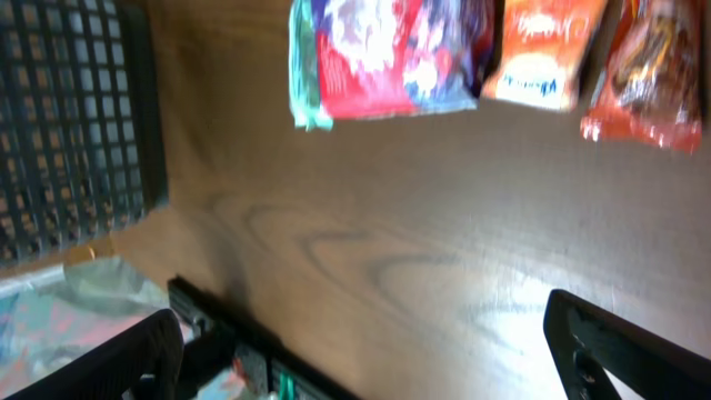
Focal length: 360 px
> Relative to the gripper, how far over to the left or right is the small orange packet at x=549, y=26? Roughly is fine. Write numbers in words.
Right: ten centimetres.
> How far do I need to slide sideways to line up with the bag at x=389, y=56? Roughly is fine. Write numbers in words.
Right: two centimetres.
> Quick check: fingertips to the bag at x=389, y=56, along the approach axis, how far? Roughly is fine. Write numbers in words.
Sixteen centimetres.
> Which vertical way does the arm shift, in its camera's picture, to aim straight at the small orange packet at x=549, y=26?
Up.
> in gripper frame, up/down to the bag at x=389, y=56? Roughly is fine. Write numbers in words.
Up: six centimetres.
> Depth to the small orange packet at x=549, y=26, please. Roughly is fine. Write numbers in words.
Eighteen centimetres.
